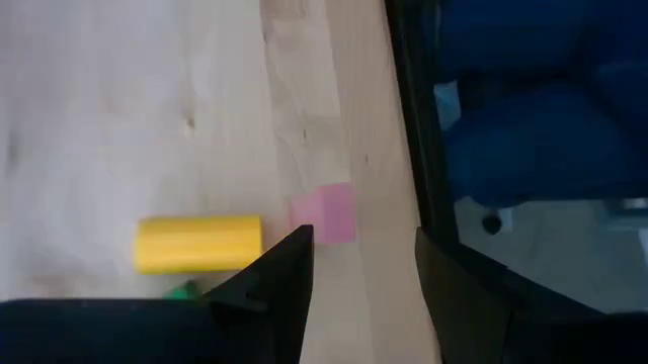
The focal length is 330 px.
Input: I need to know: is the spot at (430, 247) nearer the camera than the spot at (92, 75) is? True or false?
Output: true
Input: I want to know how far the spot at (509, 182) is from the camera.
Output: 0.599 m
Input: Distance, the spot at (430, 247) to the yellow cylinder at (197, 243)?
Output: 0.117 m
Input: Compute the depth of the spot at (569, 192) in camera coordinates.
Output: 0.621 m
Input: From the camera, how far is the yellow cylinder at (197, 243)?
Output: 0.161 m
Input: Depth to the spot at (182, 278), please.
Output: 0.184 m
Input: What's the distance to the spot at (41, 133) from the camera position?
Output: 0.175 m
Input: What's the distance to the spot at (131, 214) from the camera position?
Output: 0.182 m
